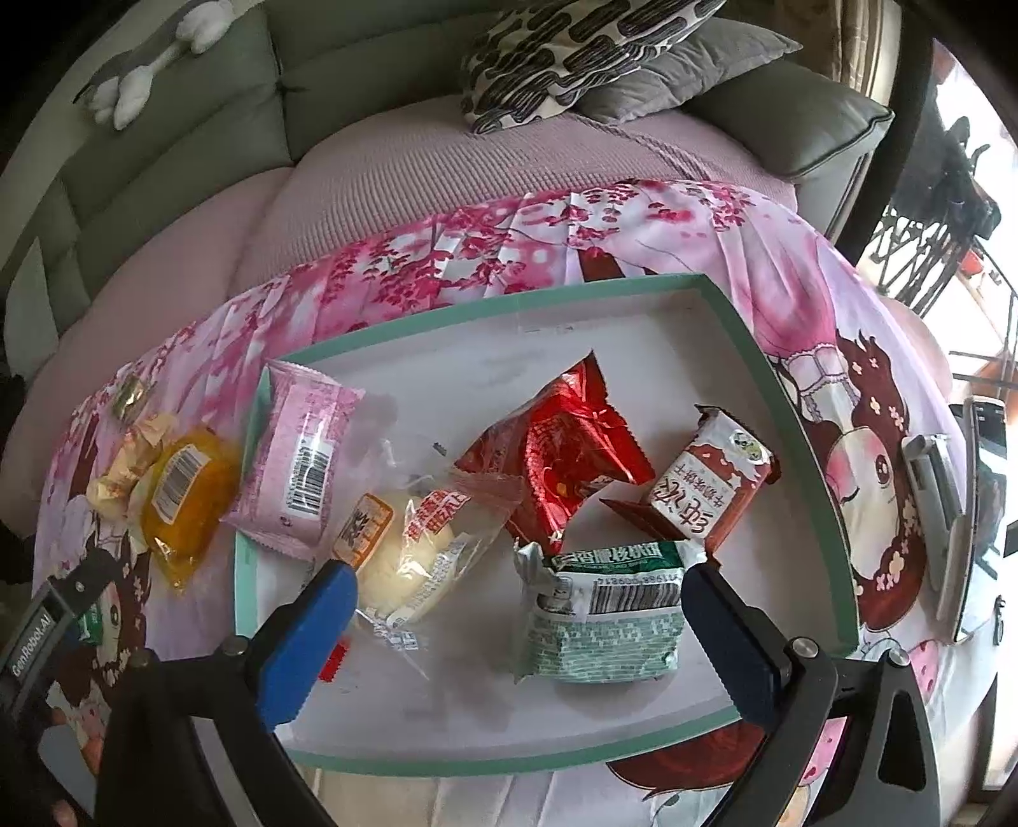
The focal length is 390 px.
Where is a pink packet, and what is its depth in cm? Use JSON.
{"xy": [299, 458], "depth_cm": 17.1}
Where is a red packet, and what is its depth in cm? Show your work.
Pixel: (567, 446)
Edge pixels: (522, 405), (590, 495)
Size in the image = √((590 - 522)² + (495 - 405)²) = 113 px
Physical size ≈ 4.5 cm
Depth = focal length · physical size / size in the image = 390 · 4.5 / 113 = 15.5 cm
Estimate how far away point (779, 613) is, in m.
0.146
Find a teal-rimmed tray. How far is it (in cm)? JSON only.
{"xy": [718, 305], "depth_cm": 20.5}
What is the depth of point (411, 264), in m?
0.273
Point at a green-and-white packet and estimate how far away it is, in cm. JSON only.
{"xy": [605, 618], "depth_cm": 13.0}
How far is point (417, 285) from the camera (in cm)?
25.9
